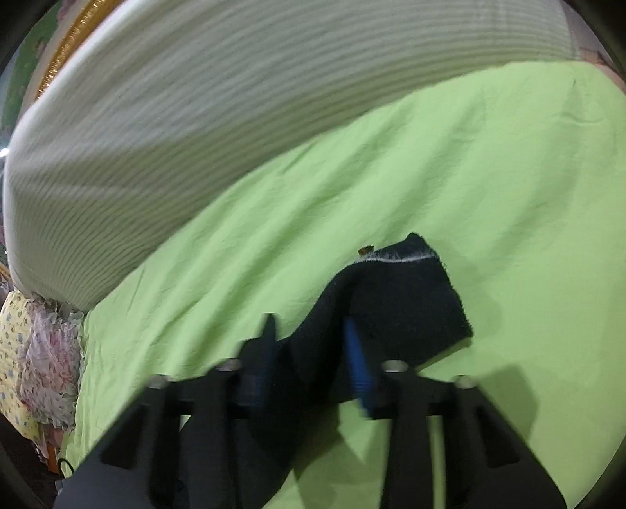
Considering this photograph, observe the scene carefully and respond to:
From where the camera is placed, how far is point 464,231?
0.118 m

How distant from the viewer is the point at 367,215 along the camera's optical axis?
149 millimetres

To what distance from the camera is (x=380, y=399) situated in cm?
7.0

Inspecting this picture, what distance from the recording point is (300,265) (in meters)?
0.158

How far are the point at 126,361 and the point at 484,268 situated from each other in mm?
382

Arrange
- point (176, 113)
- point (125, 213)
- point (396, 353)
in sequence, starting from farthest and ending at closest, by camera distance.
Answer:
point (125, 213)
point (176, 113)
point (396, 353)

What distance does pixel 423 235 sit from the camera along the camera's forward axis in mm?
128

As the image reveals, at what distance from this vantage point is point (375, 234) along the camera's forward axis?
0.142m

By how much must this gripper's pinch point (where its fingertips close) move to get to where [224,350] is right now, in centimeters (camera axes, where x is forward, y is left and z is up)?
(3.2, 6.7, -3.0)

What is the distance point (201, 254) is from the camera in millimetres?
207

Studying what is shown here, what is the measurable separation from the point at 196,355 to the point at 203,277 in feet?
0.222

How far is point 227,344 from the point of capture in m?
0.162

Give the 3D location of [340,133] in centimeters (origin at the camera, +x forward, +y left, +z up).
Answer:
(18.5, -2.2, 10.8)

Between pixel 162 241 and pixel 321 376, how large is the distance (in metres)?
0.247

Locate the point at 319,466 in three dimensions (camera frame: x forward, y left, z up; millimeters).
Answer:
(104, -3, -122)

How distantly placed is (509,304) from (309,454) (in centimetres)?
14.0

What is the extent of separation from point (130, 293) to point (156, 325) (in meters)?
0.109

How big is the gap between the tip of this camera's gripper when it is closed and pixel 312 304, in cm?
1.8

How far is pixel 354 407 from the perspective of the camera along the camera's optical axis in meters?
0.113

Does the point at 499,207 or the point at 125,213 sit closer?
the point at 499,207

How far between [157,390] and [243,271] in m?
0.119

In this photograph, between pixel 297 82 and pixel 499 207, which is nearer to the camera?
pixel 499 207

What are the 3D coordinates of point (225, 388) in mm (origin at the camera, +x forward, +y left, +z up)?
(69, 30, -43)

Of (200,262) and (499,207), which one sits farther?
(200,262)

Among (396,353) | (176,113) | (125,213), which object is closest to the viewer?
(396,353)

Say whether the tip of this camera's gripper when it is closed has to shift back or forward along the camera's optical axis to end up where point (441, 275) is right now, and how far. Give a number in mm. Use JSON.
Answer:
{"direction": "back", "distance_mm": 22}

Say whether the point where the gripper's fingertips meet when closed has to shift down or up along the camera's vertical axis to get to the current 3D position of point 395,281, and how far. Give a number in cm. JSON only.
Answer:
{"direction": "up", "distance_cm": 2.6}
